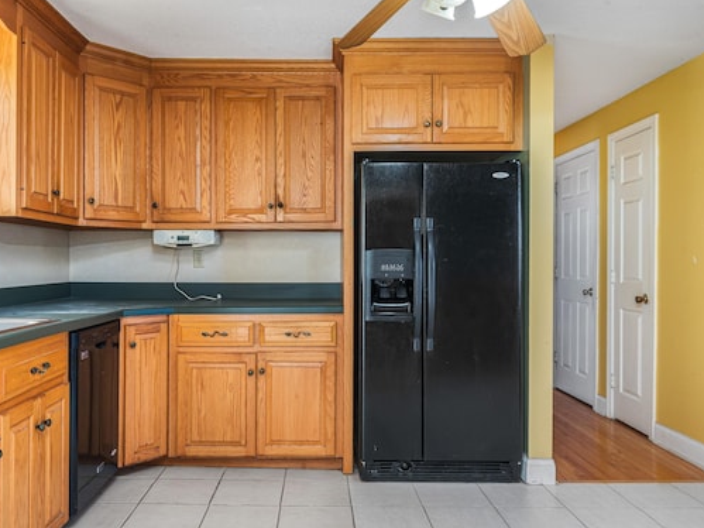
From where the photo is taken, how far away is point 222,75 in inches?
119

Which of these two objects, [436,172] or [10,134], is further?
[436,172]

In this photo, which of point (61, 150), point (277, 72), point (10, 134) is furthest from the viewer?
point (277, 72)

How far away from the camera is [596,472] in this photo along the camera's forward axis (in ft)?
9.56

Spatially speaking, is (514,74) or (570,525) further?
(514,74)

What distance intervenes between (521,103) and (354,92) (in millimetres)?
897

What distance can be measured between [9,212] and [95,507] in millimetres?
1388

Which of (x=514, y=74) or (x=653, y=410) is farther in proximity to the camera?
(x=653, y=410)

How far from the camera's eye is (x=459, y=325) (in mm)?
2724

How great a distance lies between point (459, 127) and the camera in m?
2.84

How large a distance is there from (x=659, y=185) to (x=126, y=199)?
3282 mm

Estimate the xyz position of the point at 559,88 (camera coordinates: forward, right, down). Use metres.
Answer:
(3.61, 1.40, -1.19)

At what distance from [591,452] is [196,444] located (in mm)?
2332

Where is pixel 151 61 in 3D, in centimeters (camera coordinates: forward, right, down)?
(295, -117, -118)

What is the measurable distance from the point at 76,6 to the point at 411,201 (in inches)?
72.4

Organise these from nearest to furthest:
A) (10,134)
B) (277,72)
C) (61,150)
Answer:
(10,134), (61,150), (277,72)

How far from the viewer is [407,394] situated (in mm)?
2702

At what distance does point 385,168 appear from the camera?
2688 millimetres

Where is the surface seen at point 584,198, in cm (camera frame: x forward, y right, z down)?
(433, 188, -53)

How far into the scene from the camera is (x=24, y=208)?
2.19 meters

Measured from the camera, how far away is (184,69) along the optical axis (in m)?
2.98

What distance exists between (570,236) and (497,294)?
216 cm

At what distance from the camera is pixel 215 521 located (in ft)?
7.30
